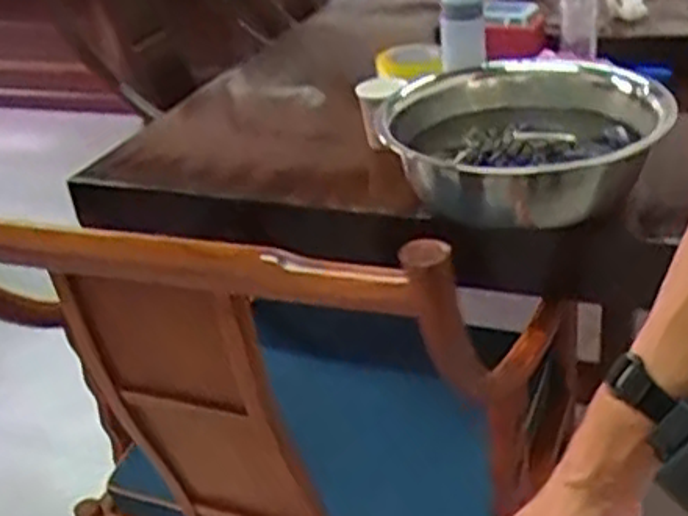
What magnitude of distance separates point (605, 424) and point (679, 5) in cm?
120.0

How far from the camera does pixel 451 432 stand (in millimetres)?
1185

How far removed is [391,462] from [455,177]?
38.2cm

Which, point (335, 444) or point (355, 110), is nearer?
point (335, 444)

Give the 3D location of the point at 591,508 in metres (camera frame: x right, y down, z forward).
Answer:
(0.153, 0.155, 0.536)

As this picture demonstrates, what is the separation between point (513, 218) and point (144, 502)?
59.9 centimetres

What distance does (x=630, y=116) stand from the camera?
3.426 ft

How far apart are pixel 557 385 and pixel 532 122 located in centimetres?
37.9

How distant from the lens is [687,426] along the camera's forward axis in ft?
1.65

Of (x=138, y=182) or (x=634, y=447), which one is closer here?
(x=634, y=447)

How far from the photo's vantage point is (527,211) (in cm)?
100.9

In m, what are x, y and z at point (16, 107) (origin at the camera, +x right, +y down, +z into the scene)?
(-0.878, -0.405, 2.392)

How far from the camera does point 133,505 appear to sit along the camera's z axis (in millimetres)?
1156

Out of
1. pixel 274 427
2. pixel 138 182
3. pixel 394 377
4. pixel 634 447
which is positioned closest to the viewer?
pixel 634 447

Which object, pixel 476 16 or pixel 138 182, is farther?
pixel 138 182

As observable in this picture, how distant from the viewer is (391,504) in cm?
115.0

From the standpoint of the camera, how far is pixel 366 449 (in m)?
1.11

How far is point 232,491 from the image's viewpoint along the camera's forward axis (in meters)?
0.98

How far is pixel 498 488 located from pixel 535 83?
529 mm

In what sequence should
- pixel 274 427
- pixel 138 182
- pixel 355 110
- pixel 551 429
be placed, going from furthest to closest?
pixel 355 110
pixel 138 182
pixel 551 429
pixel 274 427

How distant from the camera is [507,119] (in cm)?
112.8

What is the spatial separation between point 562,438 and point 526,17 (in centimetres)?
67.2

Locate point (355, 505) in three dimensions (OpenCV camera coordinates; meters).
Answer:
(0.015, 0.316, 1.121)
